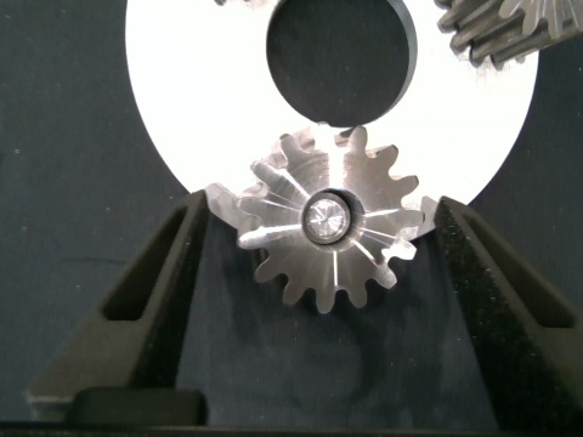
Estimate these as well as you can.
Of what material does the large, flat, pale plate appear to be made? Shiny metal
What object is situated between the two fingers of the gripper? A toothed gear is situated between the two fingers of the gripper.
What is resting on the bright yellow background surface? The background surface is not bright yellow but dark, and a large pale disc and toothed parts can be seen against it.
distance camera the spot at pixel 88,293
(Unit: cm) Roughly 13.8 centimetres.
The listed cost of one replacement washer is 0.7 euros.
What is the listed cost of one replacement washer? The listed cost of one replacement washer is 0.7 euros.
